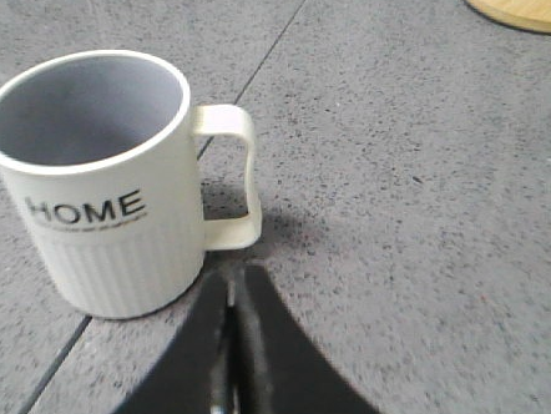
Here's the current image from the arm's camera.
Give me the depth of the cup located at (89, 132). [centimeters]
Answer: 28.2
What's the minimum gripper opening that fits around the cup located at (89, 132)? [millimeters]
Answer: 96
